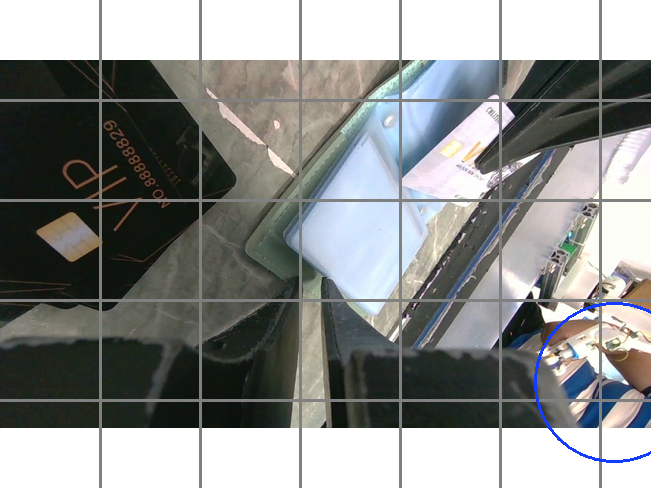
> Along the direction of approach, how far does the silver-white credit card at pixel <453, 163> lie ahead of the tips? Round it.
Approximately 2 inches.
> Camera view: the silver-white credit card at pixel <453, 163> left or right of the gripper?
Right.
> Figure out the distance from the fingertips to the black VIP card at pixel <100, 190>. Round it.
Approximately 4 inches.
